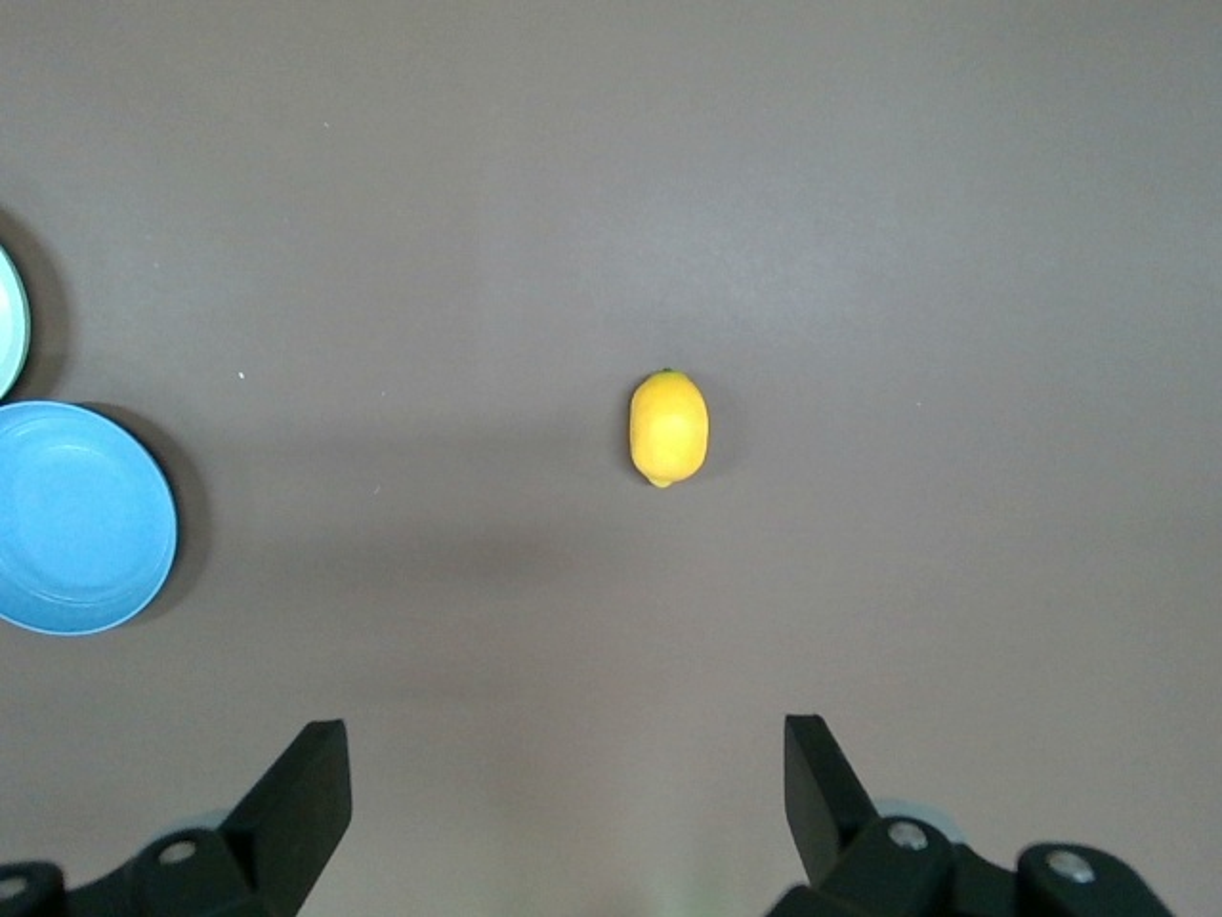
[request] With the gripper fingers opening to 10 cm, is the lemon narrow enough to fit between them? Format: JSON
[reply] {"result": true}
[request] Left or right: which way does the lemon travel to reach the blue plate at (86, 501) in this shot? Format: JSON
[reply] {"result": "left"}
